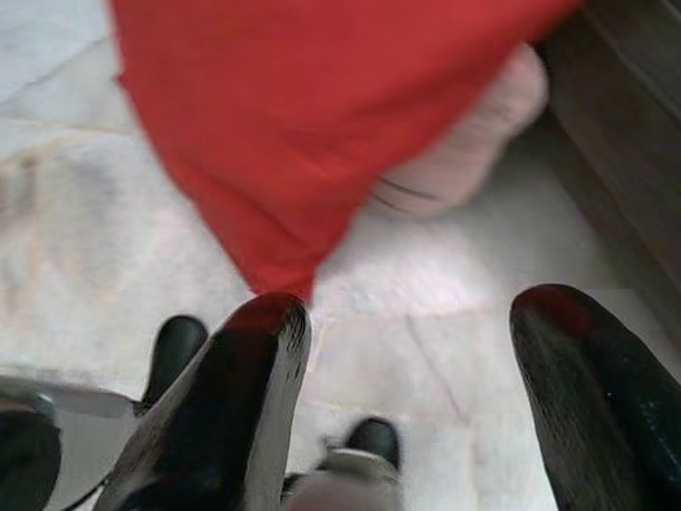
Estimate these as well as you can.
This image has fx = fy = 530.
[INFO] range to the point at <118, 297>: 68.8 centimetres
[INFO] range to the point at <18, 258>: 71.0 centimetres
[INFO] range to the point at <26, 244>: 71.1 centimetres
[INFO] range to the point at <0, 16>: 79.2 centimetres
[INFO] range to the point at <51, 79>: 74.9 centimetres
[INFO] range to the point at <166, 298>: 68.1 centimetres
